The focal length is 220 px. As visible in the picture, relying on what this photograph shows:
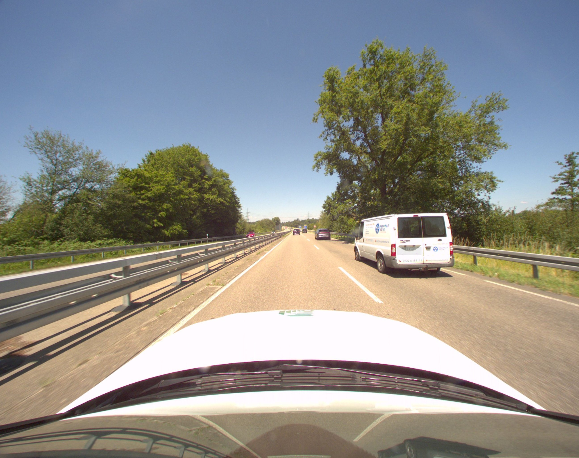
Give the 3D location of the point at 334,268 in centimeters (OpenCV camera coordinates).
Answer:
(157, 153, 818)

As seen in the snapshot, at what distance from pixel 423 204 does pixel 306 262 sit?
13.1 m

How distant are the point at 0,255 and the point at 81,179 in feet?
37.5

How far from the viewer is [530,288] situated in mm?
5179

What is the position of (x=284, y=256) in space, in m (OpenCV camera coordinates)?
(-0.49, 1.61, 12.26)

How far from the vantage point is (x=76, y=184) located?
2079 cm

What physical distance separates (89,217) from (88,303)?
2202 cm

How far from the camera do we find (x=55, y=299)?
9.41 feet

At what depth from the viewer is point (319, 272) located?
294 inches

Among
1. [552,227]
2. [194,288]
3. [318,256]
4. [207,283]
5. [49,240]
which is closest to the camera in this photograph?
[194,288]

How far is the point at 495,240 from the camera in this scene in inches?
735

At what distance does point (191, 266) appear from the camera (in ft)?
21.5

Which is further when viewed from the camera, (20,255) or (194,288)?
(20,255)

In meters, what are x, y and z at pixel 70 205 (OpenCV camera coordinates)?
(-19.71, -1.91, 19.13)

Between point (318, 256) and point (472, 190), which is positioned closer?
point (318, 256)

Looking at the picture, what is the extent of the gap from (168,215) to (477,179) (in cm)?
3300

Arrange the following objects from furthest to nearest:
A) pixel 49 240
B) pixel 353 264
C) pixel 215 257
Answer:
pixel 49 240
pixel 353 264
pixel 215 257

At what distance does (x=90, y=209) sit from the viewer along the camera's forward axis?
65.4ft

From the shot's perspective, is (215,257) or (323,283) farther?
(215,257)

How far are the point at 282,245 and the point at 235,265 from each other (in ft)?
37.4

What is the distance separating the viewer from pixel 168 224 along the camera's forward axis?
27.0m

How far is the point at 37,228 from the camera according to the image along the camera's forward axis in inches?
727

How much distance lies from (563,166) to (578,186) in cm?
346
